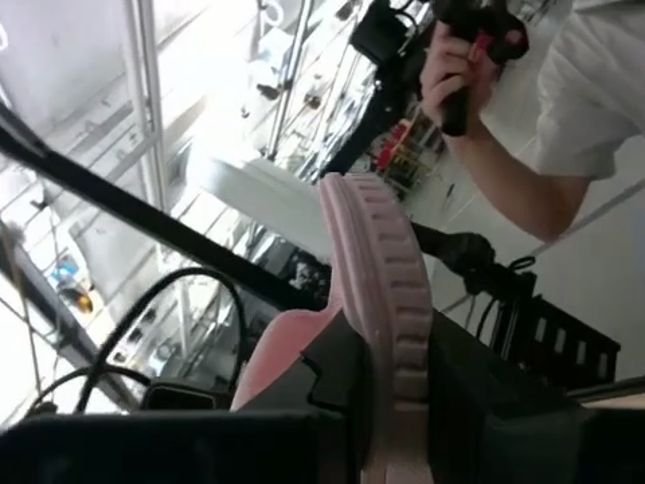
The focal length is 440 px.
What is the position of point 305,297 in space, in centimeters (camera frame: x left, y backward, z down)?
(2.5, -67.5, 8.6)

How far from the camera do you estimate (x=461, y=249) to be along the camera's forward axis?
812 mm

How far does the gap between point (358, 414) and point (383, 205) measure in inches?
1.96

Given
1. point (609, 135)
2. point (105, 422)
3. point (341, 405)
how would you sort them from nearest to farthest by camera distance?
point (105, 422), point (341, 405), point (609, 135)

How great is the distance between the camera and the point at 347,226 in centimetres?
10.1

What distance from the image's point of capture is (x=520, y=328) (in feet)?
2.512

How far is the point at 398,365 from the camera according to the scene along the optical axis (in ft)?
0.280

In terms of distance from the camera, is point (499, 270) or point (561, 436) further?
point (499, 270)

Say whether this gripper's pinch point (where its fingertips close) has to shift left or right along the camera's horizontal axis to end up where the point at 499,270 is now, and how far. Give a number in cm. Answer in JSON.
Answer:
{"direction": "right", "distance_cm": 32.7}

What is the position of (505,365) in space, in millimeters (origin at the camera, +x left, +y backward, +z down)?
(-30, -70, 20)

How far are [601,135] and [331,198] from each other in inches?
27.78

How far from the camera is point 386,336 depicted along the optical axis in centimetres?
8.6

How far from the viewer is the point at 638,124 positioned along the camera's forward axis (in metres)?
0.628

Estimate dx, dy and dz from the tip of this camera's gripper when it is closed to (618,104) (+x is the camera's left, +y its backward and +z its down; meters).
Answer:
(-0.418, -0.503, -0.222)

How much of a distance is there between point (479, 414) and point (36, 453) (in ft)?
0.168

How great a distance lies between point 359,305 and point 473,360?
2.6cm

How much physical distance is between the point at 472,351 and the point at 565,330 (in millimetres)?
834

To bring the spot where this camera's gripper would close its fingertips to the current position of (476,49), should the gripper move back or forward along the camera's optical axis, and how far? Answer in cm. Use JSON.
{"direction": "forward", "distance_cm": 35.7}

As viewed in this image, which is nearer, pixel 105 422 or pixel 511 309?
pixel 105 422

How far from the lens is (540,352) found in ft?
2.447

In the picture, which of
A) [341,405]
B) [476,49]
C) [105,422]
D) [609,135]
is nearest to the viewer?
[105,422]

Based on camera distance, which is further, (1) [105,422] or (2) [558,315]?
(2) [558,315]

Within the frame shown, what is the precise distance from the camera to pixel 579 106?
63.6cm

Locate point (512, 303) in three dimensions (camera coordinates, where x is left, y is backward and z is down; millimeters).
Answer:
(-362, -808, 117)

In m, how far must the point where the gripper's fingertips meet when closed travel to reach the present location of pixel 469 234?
0.770

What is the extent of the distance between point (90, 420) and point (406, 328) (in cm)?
6.2

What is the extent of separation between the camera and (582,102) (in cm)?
63.2
